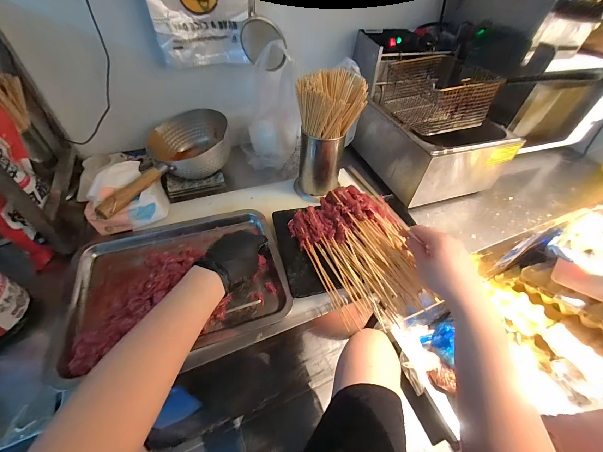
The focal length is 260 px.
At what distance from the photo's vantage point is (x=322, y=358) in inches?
43.84

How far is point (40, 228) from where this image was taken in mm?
456

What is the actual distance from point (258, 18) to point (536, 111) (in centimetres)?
77.9

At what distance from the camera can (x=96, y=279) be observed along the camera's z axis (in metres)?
0.453

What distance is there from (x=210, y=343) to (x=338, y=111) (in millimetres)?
442

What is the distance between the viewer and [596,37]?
63.9 cm

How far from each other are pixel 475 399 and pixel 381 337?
358 mm

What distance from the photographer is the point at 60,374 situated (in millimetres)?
356

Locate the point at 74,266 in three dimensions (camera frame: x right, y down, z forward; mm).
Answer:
(-399, 71, 455)

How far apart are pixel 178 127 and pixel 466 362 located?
2.492 ft

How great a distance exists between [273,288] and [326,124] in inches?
12.68

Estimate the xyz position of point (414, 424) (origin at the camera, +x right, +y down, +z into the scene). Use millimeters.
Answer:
(423, 745, 975)

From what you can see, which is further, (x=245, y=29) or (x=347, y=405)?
(x=245, y=29)

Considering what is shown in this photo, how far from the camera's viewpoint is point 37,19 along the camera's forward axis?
1.600 ft

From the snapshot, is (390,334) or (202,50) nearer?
(202,50)

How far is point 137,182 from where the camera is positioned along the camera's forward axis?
21.19 inches

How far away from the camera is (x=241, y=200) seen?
2.050ft

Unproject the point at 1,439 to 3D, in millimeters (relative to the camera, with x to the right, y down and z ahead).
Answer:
(-387, 275, 335)

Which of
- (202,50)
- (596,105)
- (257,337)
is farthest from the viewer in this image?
(596,105)

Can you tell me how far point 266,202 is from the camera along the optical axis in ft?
2.023

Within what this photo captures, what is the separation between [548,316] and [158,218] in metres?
1.122

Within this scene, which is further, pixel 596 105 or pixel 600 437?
pixel 596 105

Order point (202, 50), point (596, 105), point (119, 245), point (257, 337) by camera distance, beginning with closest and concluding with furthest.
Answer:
point (257, 337) < point (119, 245) < point (202, 50) < point (596, 105)
